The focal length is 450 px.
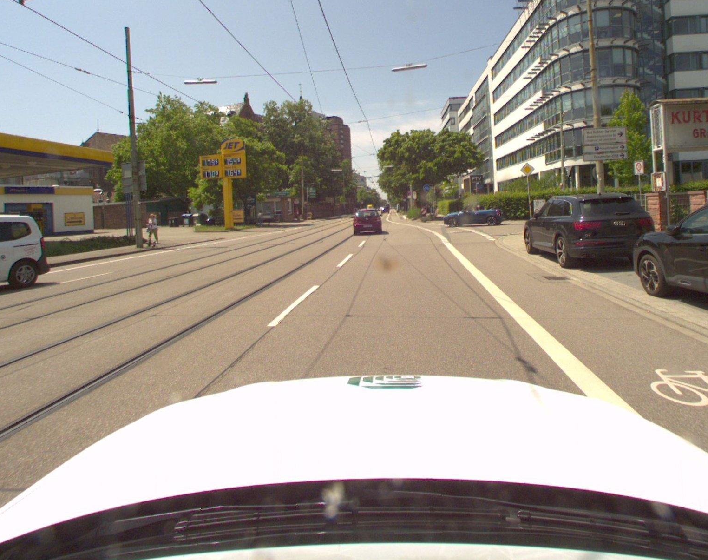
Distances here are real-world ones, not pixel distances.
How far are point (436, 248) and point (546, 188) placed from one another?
828 inches

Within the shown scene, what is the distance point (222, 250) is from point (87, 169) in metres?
14.5

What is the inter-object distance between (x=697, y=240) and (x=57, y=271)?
13893 millimetres

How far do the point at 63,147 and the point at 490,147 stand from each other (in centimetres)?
5614

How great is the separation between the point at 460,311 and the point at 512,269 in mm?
4803

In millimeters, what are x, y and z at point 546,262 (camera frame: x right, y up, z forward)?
(5120, 464, 11752)

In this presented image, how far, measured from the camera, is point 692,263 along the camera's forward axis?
5930mm

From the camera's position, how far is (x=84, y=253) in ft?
74.7

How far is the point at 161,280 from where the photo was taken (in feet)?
38.4

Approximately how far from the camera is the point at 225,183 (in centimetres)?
3958

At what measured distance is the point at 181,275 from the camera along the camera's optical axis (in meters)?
12.3

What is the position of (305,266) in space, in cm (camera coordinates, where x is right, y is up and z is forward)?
(-134, 44, 1320)

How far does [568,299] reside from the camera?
7.37 metres

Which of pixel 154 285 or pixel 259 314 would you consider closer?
pixel 259 314

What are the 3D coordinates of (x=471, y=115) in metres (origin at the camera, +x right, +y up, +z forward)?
(20.83, 28.26, 74.54)

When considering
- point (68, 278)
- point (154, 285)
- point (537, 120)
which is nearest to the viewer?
point (154, 285)

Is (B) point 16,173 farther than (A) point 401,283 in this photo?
Yes

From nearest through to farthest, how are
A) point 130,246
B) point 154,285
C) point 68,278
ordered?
point 154,285
point 68,278
point 130,246

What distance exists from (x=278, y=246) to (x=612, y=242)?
14703 millimetres

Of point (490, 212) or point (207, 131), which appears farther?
point (207, 131)

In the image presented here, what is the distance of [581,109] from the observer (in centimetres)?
3905

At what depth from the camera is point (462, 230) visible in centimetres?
2564

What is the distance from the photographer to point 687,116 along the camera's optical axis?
14.5 m
